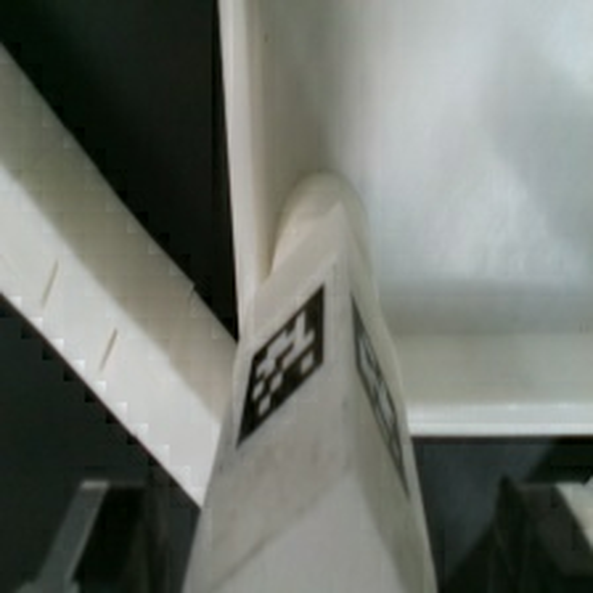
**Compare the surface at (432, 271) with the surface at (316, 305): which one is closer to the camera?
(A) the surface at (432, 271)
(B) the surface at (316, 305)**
(B)

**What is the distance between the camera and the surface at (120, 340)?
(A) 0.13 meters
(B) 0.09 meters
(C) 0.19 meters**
(A)

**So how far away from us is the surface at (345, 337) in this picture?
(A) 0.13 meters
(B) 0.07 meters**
(B)

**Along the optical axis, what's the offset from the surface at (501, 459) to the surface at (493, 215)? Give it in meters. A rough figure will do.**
-0.03 meters.

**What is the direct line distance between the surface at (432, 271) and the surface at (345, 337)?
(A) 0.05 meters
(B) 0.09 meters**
(B)

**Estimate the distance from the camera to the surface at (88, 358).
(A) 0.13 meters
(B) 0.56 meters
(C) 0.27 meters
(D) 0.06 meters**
(A)

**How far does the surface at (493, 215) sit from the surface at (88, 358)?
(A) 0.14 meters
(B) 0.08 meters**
(A)

